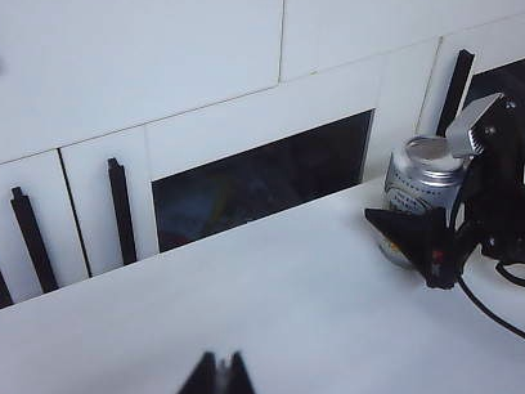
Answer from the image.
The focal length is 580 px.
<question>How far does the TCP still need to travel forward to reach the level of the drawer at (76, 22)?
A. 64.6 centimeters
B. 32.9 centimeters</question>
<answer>B</answer>
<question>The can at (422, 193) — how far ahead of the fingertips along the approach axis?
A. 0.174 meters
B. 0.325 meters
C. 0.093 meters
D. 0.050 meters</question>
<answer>B</answer>
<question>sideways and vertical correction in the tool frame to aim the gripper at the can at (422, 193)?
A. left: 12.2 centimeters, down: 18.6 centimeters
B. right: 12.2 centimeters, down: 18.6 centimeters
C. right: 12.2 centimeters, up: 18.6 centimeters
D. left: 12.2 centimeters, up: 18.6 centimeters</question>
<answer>B</answer>
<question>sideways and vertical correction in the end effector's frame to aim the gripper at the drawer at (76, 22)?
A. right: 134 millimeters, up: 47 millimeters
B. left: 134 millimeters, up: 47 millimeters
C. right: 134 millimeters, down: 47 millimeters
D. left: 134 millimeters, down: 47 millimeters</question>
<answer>D</answer>
